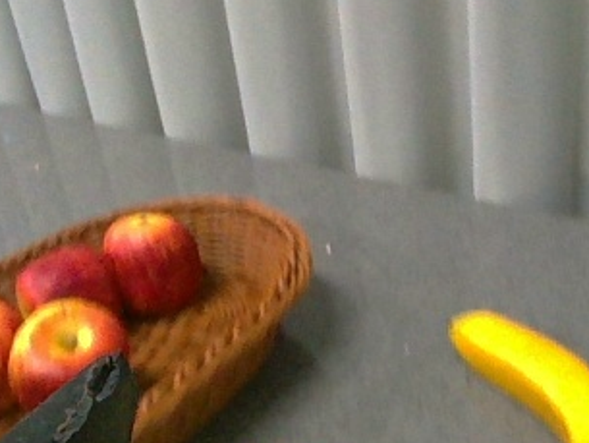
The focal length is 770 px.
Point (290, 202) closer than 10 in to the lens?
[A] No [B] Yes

[A]

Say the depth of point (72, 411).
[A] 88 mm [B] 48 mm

[A]

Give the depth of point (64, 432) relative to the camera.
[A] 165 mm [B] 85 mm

[B]

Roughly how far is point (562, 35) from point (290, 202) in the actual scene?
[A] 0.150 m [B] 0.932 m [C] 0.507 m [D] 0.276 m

[D]

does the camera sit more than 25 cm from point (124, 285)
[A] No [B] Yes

[B]

